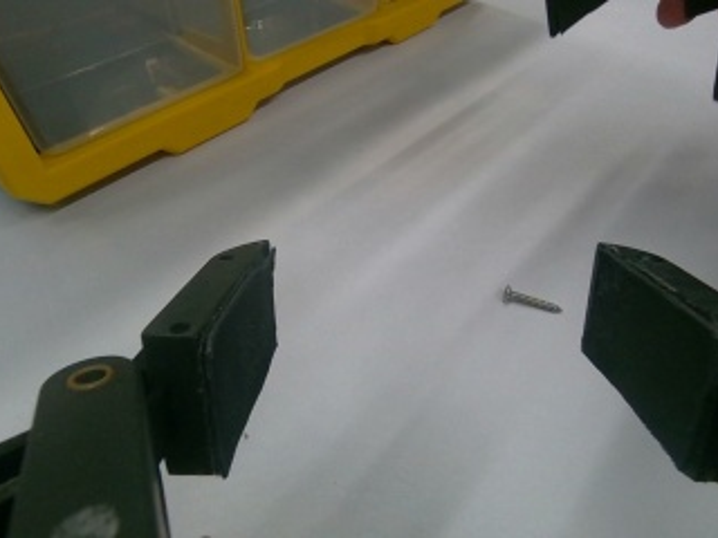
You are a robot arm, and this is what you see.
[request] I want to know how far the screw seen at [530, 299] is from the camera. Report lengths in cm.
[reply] Maybe 20 cm.
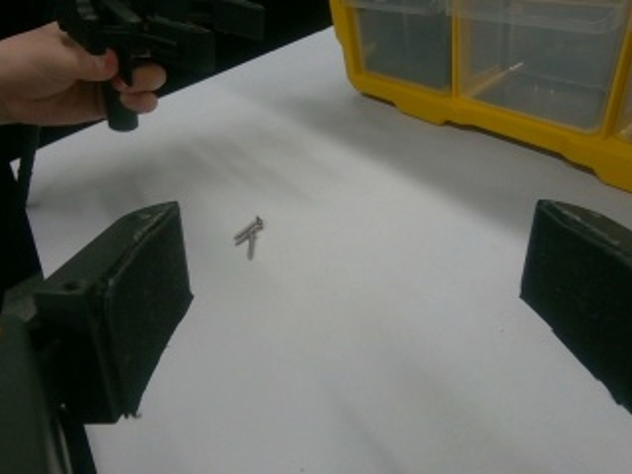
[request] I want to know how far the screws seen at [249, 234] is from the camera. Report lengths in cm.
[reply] Maybe 31 cm.
